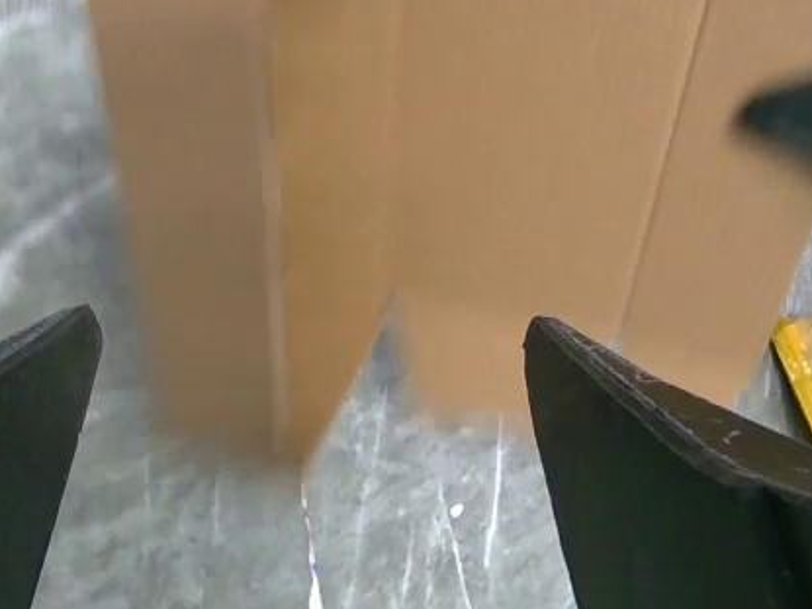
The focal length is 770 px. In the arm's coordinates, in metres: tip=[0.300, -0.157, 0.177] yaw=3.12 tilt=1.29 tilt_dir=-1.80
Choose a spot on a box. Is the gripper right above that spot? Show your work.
Box: at (497, 96)
Where the gripper would land: (58, 409)
Error right in the picture ≈ 0.087 m
Error up in the picture ≈ 0.094 m
Picture right, in the arm's axes = (cos(yaw), sin(yaw)) = (cos(3.12), sin(3.12)) = (-1.000, 0.022)
Picture up, in the arm's axes = (-sin(yaw), cos(yaw)) = (-0.022, -1.000)
Move = error right × picture right + error up × picture up = 0.087 × (-1.000, 0.022) + 0.094 × (-0.022, -1.000) = (-0.089, -0.092) m
Target = tip + move = (0.300, -0.157) + (-0.089, -0.092) = (0.211, -0.249) m
Length of the move = √((-0.089)² + (-0.092)²) = 0.128 m
Lined up (within 0.02 m)? 0.128 ≥ 0.02, so no
